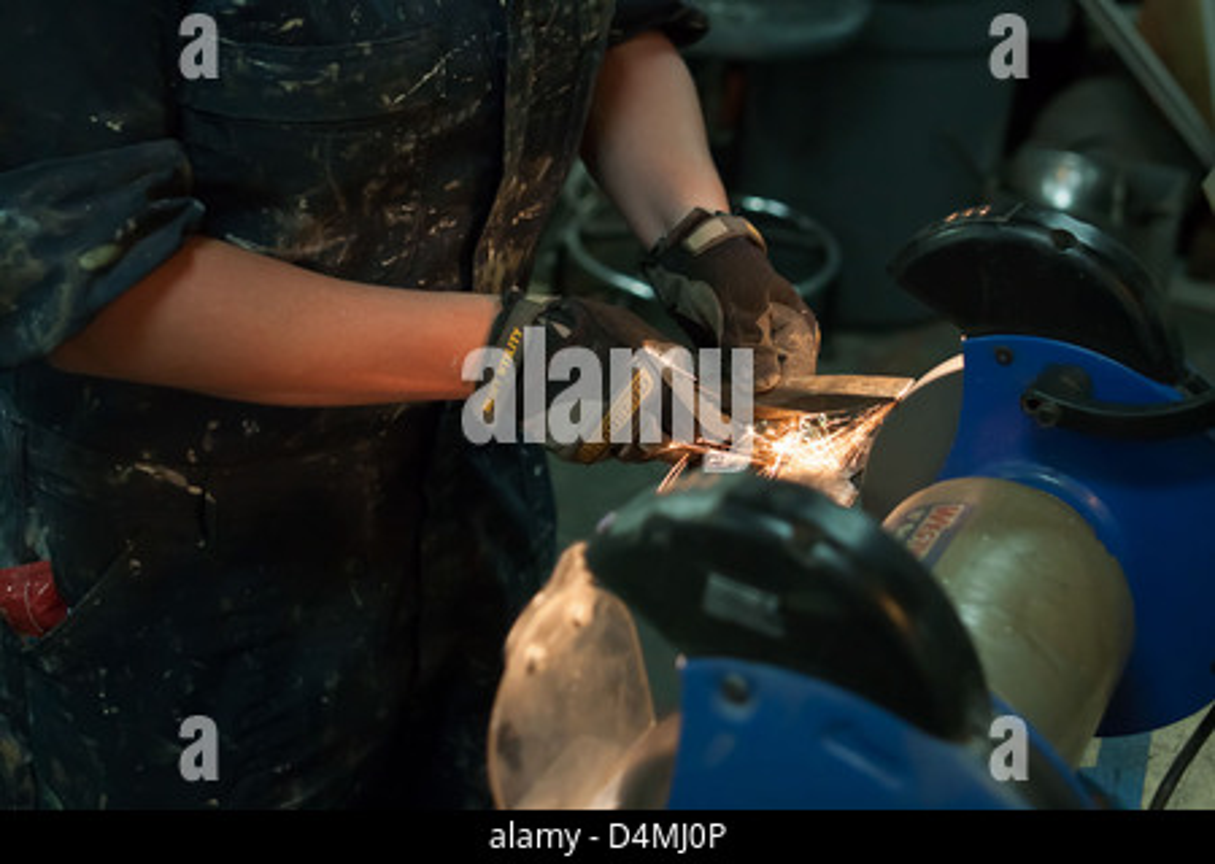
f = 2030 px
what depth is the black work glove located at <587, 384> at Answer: 119.9cm
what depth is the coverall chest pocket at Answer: 115.6cm
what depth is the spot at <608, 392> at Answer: 120.2cm
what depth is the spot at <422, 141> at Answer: 119.5cm
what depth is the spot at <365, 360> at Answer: 115.4cm
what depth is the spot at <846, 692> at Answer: 87.0cm
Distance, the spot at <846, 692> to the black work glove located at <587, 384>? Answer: 37.5cm
